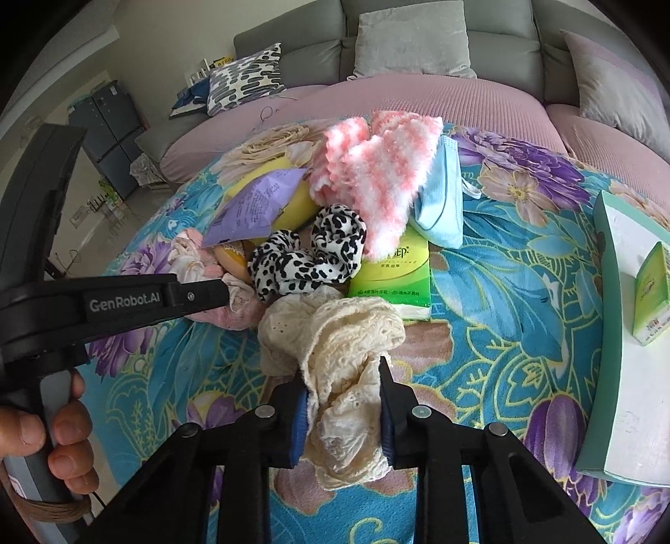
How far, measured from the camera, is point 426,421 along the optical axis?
0.072 meters

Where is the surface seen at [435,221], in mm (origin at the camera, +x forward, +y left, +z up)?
(126, -51, 39)

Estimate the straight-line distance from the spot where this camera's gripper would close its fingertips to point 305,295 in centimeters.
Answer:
4.2

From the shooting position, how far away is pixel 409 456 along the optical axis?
64 millimetres

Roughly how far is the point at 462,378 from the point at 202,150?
39.80 inches

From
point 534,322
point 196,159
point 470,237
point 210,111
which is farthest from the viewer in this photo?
point 210,111

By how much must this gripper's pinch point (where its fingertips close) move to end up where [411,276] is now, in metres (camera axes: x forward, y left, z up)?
(0.012, -0.039, 0.047)

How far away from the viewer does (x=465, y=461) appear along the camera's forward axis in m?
0.062

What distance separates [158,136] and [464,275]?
153.5 cm

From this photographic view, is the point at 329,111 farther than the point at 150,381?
Yes

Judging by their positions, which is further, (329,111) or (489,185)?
(329,111)

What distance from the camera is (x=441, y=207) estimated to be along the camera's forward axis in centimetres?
12.4

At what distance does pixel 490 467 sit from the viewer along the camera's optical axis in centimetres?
5.1

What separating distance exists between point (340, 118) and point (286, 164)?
242 mm

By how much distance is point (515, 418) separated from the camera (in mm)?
102

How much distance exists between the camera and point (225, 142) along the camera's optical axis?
0.666 m

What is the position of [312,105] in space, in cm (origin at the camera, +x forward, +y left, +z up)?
(50.5, 6.8, 46.7)

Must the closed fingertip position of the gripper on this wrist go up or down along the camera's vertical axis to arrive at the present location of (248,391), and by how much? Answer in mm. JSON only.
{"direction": "down", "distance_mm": 25}

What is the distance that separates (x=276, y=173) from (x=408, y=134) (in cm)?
10.5

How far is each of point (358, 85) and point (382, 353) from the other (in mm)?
733

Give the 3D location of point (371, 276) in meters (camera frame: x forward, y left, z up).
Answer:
(0.145, -0.018, 0.011)

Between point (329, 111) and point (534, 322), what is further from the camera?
point (329, 111)

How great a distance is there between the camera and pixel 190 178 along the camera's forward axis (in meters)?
0.880

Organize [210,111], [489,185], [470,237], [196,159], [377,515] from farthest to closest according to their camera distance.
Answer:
[210,111]
[196,159]
[489,185]
[470,237]
[377,515]

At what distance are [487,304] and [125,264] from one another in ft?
1.429

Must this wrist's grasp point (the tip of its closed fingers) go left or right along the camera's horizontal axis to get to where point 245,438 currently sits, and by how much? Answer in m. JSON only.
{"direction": "left", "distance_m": 0.029}

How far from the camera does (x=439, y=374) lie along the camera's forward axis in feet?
0.423
